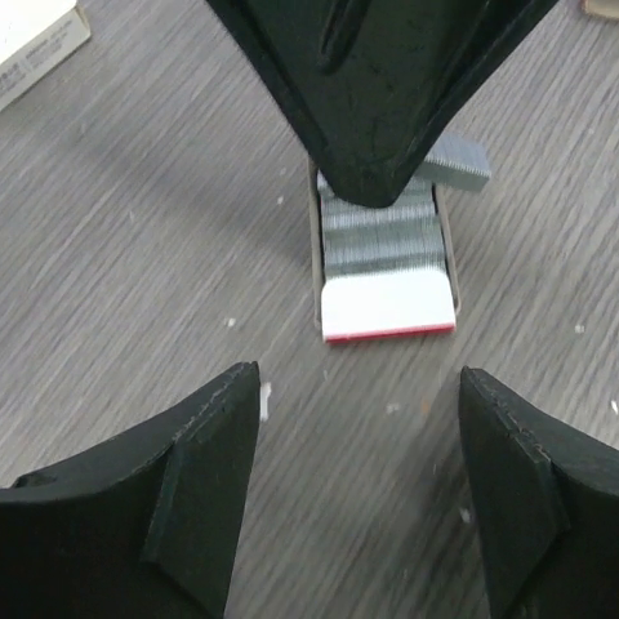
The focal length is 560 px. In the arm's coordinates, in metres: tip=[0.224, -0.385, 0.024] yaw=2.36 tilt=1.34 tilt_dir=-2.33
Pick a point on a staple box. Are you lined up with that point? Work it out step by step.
Staple box: pixel (13, 39)
Going straight down, the gripper lands at: (362, 389)
Gap right in the picture ≈ -0.128 m
Gap up in the picture ≈ 0.133 m
Picture right, in the arm's axes = (cos(yaw), sin(yaw)) = (cos(2.36), sin(2.36)) = (-0.710, 0.704)
Picture up, in the arm's axes = (-sin(yaw), cos(yaw)) = (-0.704, -0.710)
Move = gap right × picture right + gap up × picture up = -0.128 × (-0.710, 0.704) + 0.133 × (-0.704, -0.710) = (-0.003, -0.185) m
Goal = tip + move = (0.224, -0.385) + (-0.003, -0.185) = (0.221, -0.570) m
Length of the move = √((-0.003)² + (-0.185)²) = 0.185 m
Lined up (within 0.02 m)? 0.185 ≥ 0.02, so no
